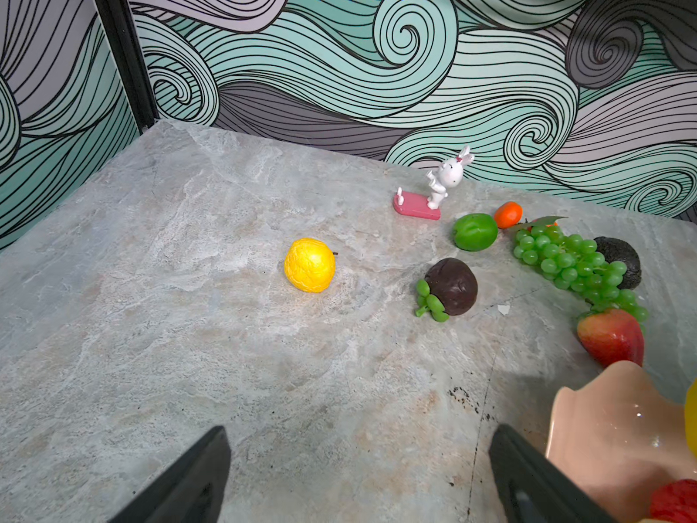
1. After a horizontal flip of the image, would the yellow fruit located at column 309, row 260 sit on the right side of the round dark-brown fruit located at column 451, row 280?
yes
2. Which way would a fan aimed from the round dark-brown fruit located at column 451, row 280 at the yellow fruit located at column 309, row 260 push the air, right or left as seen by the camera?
left
